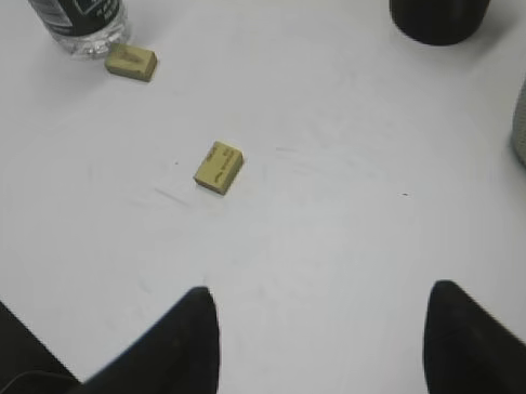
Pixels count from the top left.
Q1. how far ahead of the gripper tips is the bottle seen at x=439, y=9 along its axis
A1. 0.319 m forward.

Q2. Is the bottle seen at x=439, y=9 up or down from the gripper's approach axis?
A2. Up.

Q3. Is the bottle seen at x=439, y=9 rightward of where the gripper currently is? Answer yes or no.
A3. yes

